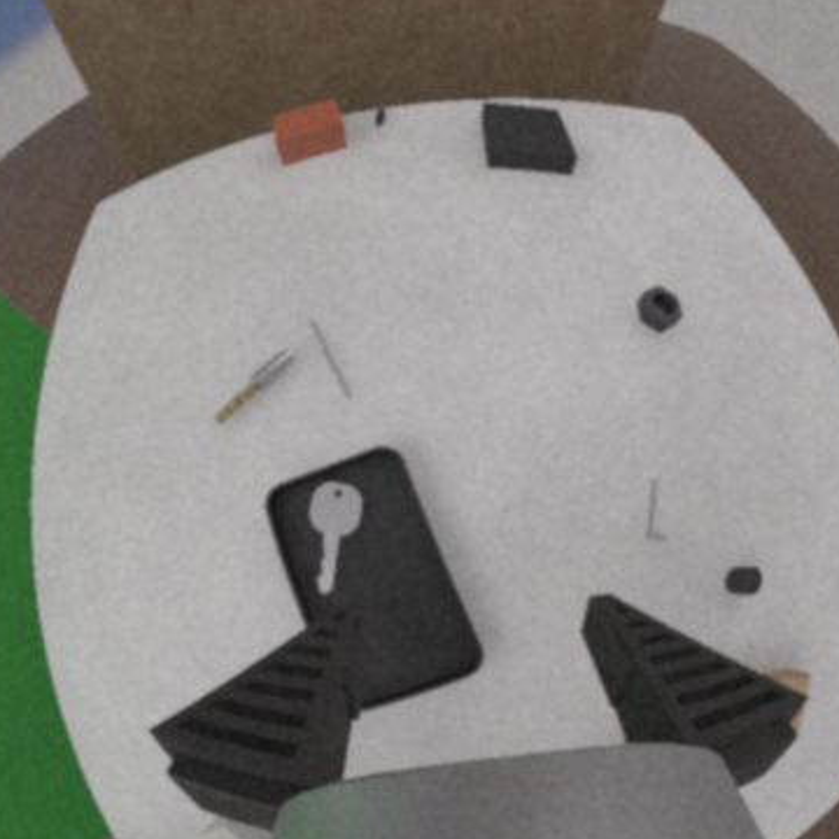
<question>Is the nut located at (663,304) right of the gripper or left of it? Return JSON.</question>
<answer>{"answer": "right"}</answer>
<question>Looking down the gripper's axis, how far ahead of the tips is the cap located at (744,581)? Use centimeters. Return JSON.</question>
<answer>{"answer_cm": 5.4}</answer>
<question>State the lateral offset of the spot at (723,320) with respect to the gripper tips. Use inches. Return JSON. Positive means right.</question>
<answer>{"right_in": 7.4}</answer>
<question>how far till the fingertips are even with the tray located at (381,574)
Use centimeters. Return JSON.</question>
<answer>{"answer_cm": 7.3}</answer>
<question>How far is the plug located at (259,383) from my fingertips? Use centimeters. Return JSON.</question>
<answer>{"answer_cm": 16.6}</answer>
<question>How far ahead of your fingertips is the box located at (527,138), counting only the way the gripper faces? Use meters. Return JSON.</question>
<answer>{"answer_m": 0.220}</answer>
